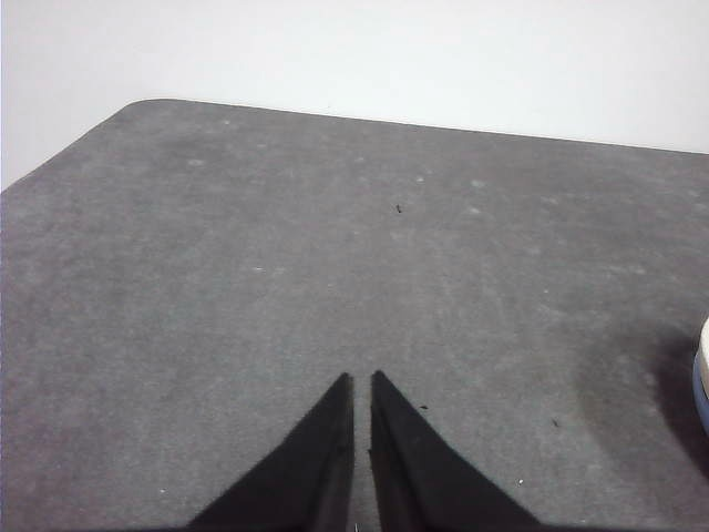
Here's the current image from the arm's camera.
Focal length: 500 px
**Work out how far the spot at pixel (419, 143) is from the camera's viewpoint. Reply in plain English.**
Looks like 65.0 centimetres.

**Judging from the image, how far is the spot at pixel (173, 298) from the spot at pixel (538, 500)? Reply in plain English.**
Around 24.4 centimetres, point to point.

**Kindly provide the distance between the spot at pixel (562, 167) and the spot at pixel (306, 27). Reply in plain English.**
It's about 36.9 centimetres.

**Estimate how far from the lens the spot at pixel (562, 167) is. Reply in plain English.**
The depth is 62.6 centimetres.

